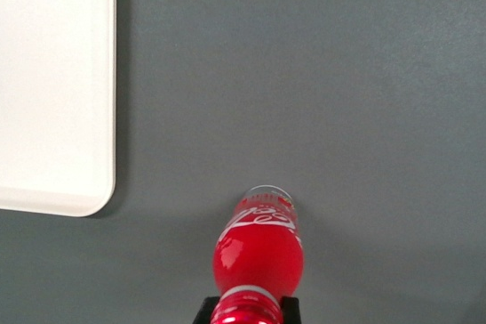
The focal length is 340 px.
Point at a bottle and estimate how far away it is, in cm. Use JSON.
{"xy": [258, 254], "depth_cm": 17.1}
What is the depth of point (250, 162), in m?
0.290
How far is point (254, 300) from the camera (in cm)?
12.7
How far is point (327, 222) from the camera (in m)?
0.300
